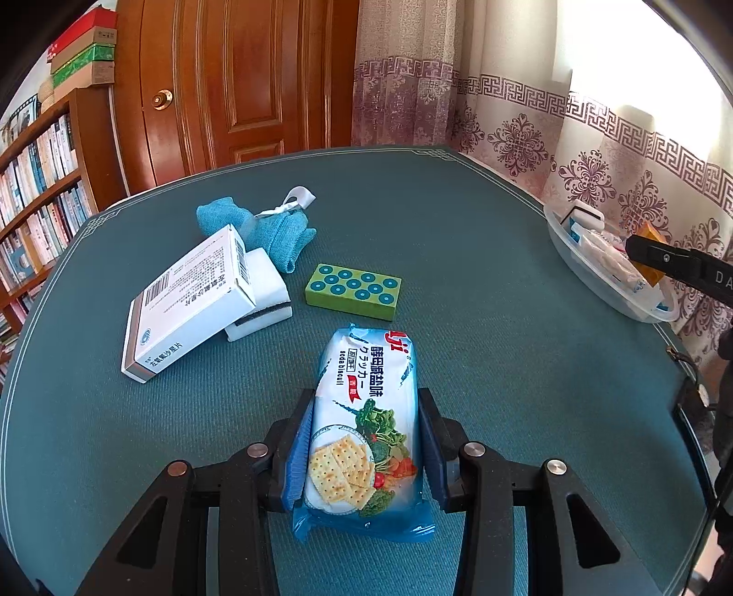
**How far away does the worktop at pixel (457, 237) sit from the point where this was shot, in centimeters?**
26.4 centimeters or so.

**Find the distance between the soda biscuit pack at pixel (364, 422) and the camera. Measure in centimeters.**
Depth: 10.0 centimeters.

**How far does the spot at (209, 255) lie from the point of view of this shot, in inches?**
Maybe 5.7 inches.

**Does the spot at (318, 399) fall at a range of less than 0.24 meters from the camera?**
Yes.

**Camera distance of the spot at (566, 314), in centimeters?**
Close to 20.2 centimeters.

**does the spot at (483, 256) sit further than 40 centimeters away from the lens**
No.

